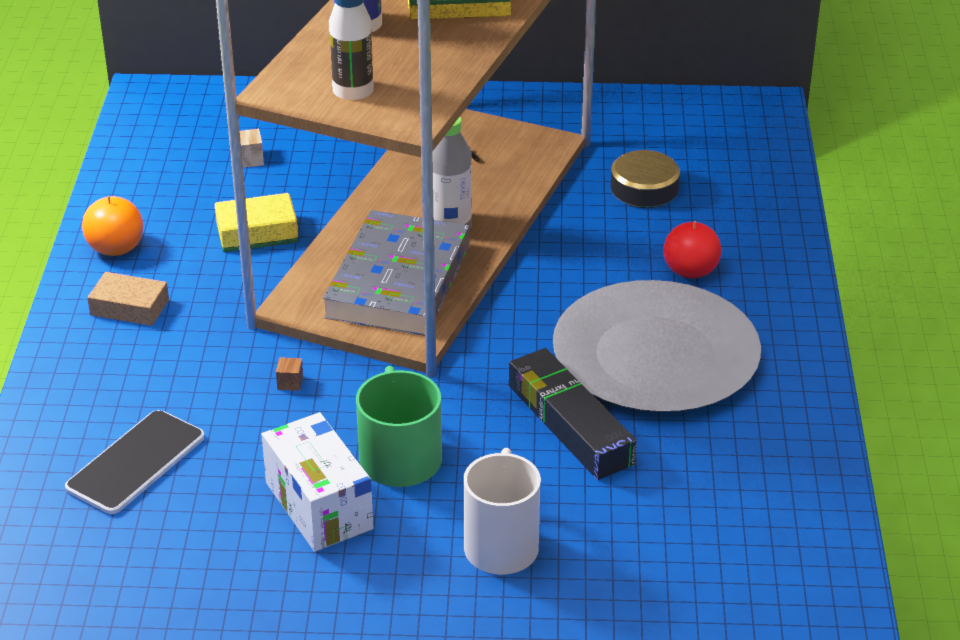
Operator: How much jaw opening does the mug @ [497, 525] require?
Robot: 0.07 metres.
Operator: Say how far the mug @ [497, 525] is from the bottle @ [452, 178].
Robot: 0.55 metres.
Operator: What is the real-world size of the box @ [318, 481] at its longest?
Robot: 0.13 metres.
Operator: Compute the real length of the mug @ [497, 525].
Robot: 0.12 metres.
